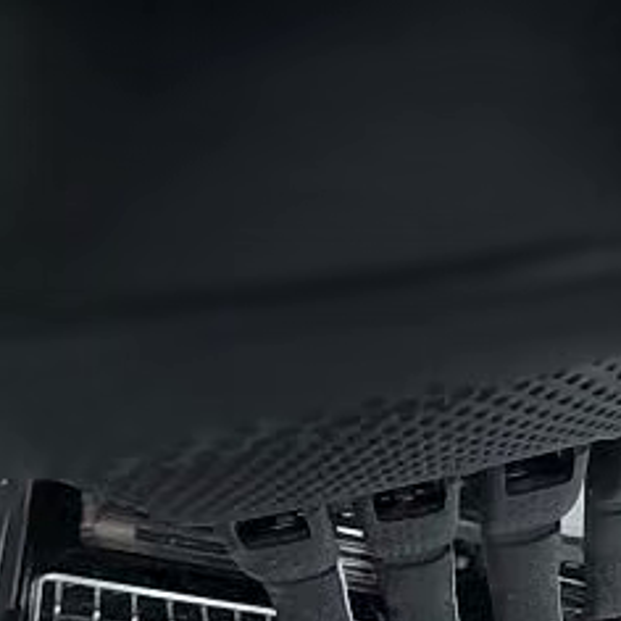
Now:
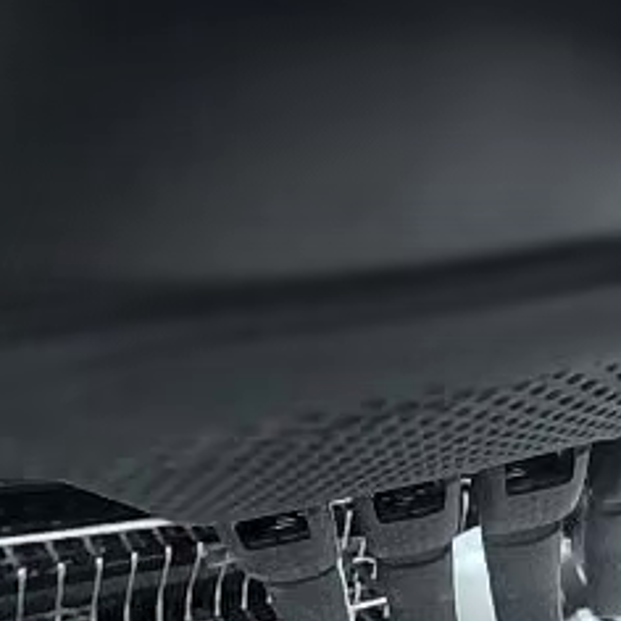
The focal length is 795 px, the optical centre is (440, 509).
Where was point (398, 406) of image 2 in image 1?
on the gripper
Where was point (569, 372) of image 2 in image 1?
on the gripper
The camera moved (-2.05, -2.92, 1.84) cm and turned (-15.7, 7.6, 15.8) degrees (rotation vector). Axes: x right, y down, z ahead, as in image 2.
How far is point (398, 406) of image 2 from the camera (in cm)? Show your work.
In image 1: it moves with the camera, so can't triangulate
Estimated depth: about 7.2 cm
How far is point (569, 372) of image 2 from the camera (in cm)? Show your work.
In image 1: it moves with the camera, so can't triangulate
Estimated depth: about 6.9 cm
